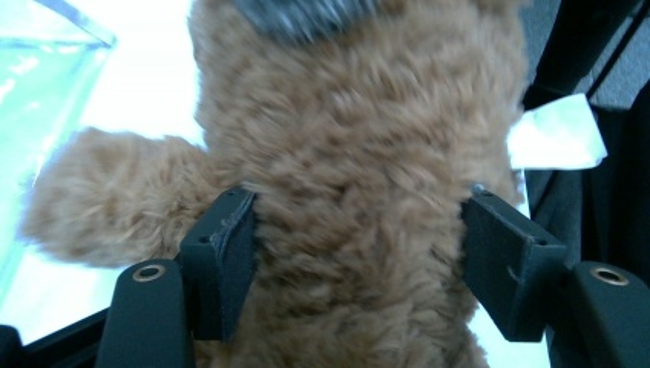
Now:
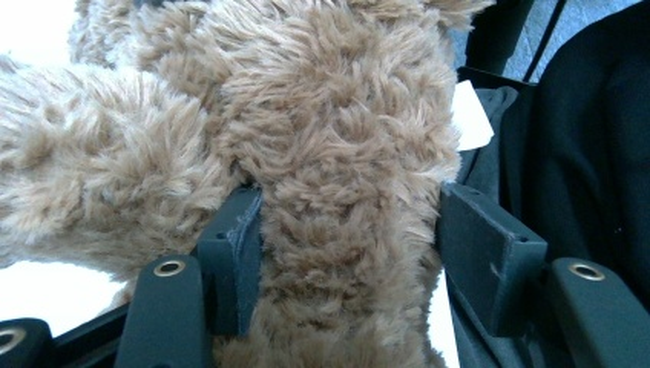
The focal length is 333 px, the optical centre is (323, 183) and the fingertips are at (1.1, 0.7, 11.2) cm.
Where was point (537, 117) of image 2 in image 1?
[632, 143]
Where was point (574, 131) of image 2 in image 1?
out of view
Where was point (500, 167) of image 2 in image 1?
[584, 195]
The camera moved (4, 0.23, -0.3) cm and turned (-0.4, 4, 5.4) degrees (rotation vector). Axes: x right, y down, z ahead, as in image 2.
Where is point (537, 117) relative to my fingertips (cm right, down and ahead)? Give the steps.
Same point in image 1: (632, 143)
Lens distortion: small
Without the rotation = (632, 143) rotated by (0.4, -4, -5.4) degrees = (587, 117)
Disparity in x = 587 - 537 = 50 px
Pixels from centre = 587 - 323 = 264 px
Depth = (focal length * move right - pixels from centre * move ahead) / disparity = (333 * 4 - 264 * (-0.3)) / 50 = (1332 - (-79.2)) / 50 = 1411.2 / 50 = 28.2 cm
Right of the camera: about 18.3 cm
Down from the camera: about -5.7 cm
Offset = (right, down, depth) - fingertips = (18.3, -5.7, 28.2) - (1.1, 0.7, 11.2) = (17.2, -6.4, 17.0) cm
Between the fingers? no
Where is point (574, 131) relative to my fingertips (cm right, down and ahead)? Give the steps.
Same point in image 1: out of view, so can't triangulate
Estimated depth: about 24.2 cm
Right of the camera: about 18.4 cm
Down from the camera: about -3.8 cm
Offset = (right, down, depth) - fingertips = (18.4, -3.8, 24.2) - (1.1, 0.7, 11.2) = (17.3, -4.5, 13.0) cm
Between the fingers? no
